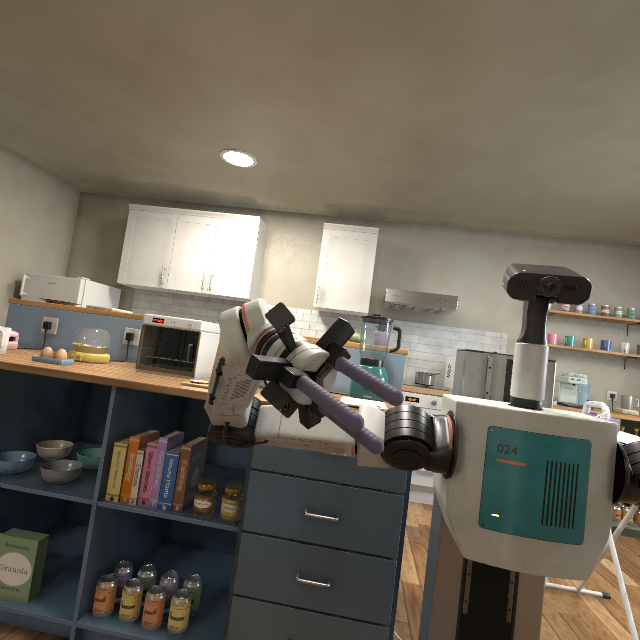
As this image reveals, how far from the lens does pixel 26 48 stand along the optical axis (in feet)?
6.948

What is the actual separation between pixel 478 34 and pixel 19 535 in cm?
258.2

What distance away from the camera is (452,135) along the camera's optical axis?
7.851 feet

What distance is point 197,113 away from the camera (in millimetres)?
2523

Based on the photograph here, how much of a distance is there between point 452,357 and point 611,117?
1.997 metres

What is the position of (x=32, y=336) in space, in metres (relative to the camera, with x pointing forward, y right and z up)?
(2.160, -1.515, -0.087)

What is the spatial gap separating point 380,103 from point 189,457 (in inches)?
77.08

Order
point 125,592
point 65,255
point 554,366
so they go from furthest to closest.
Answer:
1. point 65,255
2. point 125,592
3. point 554,366

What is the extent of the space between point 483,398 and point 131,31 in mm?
2177

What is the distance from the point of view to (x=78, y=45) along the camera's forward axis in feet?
6.695

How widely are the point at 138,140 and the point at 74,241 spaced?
1.924 metres

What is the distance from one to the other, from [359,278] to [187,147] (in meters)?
1.734

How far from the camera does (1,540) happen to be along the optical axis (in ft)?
4.781

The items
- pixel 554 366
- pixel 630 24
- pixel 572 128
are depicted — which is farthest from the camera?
pixel 572 128

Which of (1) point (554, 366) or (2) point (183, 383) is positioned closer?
(1) point (554, 366)

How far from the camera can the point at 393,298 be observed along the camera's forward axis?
11.453 feet

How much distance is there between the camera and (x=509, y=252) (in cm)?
387.8

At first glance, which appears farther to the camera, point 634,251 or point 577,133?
point 634,251

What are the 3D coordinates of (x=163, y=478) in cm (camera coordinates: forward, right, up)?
(141.9, -54.2, -54.8)

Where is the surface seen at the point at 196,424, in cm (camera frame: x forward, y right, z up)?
(201.5, -60.7, -51.4)

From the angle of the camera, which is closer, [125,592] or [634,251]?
[125,592]

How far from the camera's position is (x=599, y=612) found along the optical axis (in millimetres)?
2026

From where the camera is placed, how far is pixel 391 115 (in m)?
2.277
